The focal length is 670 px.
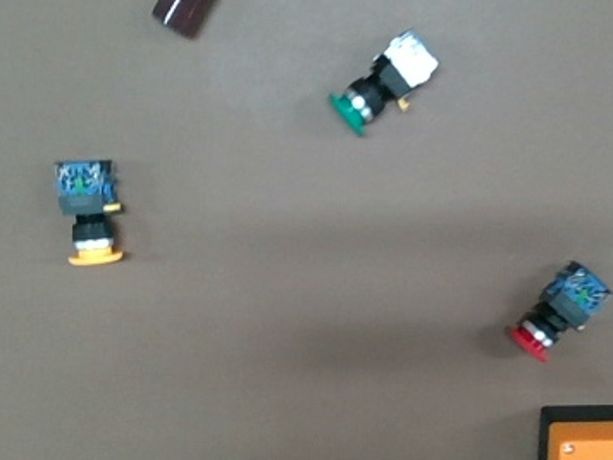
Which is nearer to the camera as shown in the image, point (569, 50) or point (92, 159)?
point (569, 50)

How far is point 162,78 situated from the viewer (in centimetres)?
52.1

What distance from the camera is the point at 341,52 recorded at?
503 millimetres

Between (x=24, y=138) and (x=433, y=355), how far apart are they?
36.3cm

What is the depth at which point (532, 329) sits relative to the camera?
50.3 centimetres

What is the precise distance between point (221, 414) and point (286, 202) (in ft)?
0.623

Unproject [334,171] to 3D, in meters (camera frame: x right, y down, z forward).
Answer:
(0.023, -0.045, 0.519)

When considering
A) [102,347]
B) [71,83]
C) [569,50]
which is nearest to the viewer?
[569,50]

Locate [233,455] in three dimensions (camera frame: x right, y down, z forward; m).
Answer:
(-0.062, 0.194, 0.572)

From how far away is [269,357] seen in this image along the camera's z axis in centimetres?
55.2

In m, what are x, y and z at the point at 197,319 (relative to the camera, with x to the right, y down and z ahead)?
(-0.088, 0.074, 0.553)

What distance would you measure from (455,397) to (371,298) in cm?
11.1

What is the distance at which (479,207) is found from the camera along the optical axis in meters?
0.512

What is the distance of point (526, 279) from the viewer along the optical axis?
51.9 cm

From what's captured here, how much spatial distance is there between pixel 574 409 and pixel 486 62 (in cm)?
29.2

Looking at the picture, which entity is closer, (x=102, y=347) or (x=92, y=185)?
(x=92, y=185)

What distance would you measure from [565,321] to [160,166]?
0.337m

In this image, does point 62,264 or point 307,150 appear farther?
point 62,264

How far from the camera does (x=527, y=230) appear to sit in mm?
512

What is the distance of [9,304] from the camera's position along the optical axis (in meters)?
0.567

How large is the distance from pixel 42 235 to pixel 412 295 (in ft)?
0.980

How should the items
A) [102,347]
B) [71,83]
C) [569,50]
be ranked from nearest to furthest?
1. [569,50]
2. [71,83]
3. [102,347]

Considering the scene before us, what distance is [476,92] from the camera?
498 mm
